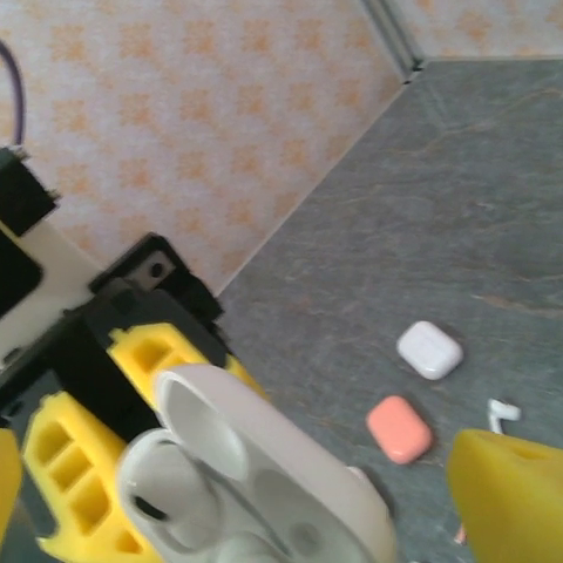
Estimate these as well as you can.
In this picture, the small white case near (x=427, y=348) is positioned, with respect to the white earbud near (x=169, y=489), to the right.
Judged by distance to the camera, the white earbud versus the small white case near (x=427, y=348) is closer.
